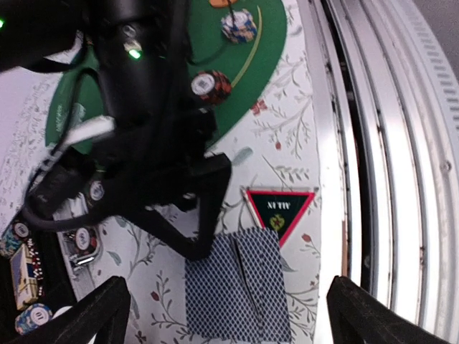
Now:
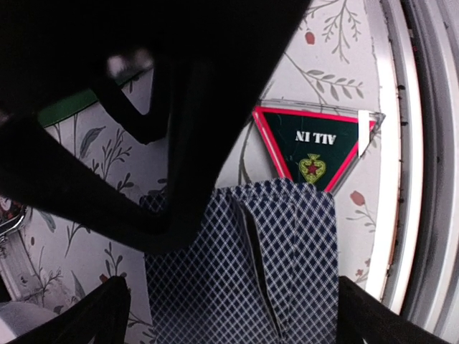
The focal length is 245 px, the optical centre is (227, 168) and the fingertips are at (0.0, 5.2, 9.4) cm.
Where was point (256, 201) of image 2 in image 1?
[243, 238]
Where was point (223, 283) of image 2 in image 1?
[227, 283]
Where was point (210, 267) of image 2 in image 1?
[220, 274]
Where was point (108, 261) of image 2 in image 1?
[158, 282]
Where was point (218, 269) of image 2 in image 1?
[224, 275]
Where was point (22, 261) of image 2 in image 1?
[88, 286]
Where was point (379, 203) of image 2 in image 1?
[321, 240]
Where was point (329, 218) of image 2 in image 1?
[276, 244]
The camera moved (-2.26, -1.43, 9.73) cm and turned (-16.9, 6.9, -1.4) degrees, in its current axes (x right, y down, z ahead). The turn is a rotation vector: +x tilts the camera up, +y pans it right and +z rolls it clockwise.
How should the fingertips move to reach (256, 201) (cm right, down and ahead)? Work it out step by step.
Same point in image 1: (243, 238)
Lens distortion: small
With the camera's turn undone = (243, 238) rotated by (16.9, -6.9, 1.4) degrees = (212, 164)
Shift in x = 212 − 256 = -44 px
Pixels from centre = 212 − 227 = -15 px
Depth = (focal length × move right − pixels from centre × move ahead) ÷ shift = (245 × (-2.26) − (-15) × 9.73) ÷ (-44) = (-553.7 − (-145.95)) ÷ (-44) = -407.75 ÷ (-44) = 9.3 cm
Right of the camera = (x − centre x) × depth ÷ focal length = (256 − 227) × 9.3 ÷ 245 = 1.1 cm
Down from the camera = (y − centre y) × depth ÷ focal length = (201 − 168) × 9.3 ÷ 245 = 1.3 cm
From the fingertips = (right, down, depth) − fingertips = (1.1, 1.3, 9.3) − (0.0, 5.2, 9.4) = (1.1, -3.9, -0.1) cm
Would the fingertips close on that exact spot? no
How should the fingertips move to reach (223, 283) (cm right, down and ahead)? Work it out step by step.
Same point in image 1: (227, 283)
Lens distortion: too large to triangulate
Depth ≈ 9.2 cm
Right of the camera ≈ -0.2 cm
Down from the camera ≈ 4.6 cm
From the fingertips = (right, down, depth) − fingertips = (-0.2, 4.6, 9.2) − (0.0, 5.2, 9.4) = (-0.2, -0.6, -0.2) cm
Would the fingertips close on that exact spot? yes
